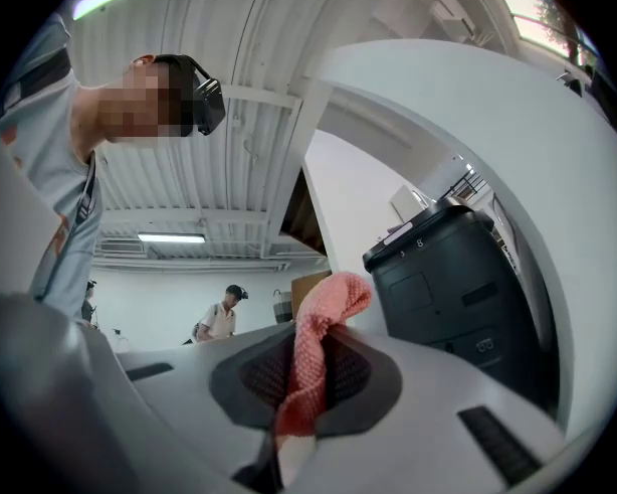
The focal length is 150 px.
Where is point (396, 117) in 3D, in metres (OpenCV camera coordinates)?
(1.865, -2.754, 2.358)

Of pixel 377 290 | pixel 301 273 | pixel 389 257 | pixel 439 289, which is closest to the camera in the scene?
pixel 439 289

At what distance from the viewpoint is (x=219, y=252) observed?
3340mm

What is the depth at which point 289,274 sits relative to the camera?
13.233 feet

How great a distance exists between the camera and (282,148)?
1.432 metres

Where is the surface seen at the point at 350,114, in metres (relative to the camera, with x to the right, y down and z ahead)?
(0.797, -2.541, 2.298)

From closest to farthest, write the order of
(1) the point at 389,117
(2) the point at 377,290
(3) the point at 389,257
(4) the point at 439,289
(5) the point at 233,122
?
(4) the point at 439,289, (3) the point at 389,257, (2) the point at 377,290, (5) the point at 233,122, (1) the point at 389,117

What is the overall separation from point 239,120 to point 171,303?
3778mm

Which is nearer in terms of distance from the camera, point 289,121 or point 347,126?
point 289,121

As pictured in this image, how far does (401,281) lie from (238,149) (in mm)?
2039

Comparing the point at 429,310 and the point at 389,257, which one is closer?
the point at 429,310

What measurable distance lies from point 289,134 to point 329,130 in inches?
71.18

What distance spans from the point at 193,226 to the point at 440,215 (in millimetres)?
3324

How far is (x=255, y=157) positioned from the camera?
1667 millimetres

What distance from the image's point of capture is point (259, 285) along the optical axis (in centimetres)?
359.8

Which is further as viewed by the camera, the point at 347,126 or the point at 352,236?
the point at 347,126

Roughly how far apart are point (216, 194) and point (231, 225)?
765 mm

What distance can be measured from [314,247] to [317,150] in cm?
167.0

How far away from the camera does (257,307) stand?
3.281m

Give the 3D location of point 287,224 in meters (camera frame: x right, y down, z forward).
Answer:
(-0.385, -0.413, 2.794)

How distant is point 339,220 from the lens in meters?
1.143

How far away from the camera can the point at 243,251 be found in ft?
11.516

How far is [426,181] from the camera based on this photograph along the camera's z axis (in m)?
3.766
